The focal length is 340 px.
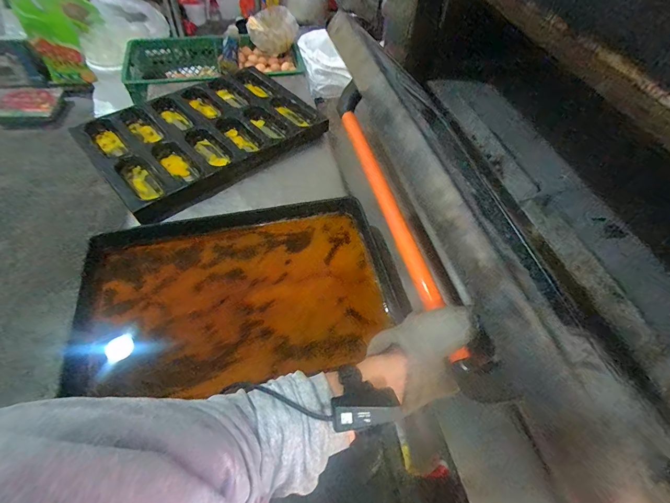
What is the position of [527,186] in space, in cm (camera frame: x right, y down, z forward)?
(37.4, -12.7, 67.2)

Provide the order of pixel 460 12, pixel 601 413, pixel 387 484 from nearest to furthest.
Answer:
pixel 601 413, pixel 460 12, pixel 387 484

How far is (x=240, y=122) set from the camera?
3.472 ft

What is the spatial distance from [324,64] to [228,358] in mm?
1142

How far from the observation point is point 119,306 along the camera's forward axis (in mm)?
703

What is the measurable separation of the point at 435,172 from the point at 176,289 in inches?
22.57

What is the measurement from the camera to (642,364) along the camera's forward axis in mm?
479

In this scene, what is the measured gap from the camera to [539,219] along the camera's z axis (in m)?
0.62

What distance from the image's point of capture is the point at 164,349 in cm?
64.4

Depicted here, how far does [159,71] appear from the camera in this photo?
1.56 metres

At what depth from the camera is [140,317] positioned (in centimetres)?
69.6

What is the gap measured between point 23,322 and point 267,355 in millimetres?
1244

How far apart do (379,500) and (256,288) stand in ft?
2.76

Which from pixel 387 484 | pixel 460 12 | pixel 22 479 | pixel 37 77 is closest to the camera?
pixel 22 479

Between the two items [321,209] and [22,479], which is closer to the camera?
[22,479]

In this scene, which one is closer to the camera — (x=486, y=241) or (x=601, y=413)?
(x=601, y=413)

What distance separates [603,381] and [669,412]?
188mm

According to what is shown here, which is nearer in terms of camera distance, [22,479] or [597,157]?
[22,479]

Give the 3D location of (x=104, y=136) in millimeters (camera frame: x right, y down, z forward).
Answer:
(-624, -310, 932)

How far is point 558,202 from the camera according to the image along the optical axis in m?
0.65

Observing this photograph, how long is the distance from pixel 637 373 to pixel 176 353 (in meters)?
0.72

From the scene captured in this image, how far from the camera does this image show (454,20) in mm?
806

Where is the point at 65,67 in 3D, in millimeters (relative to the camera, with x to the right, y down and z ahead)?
(-1696, -1157, 2172)
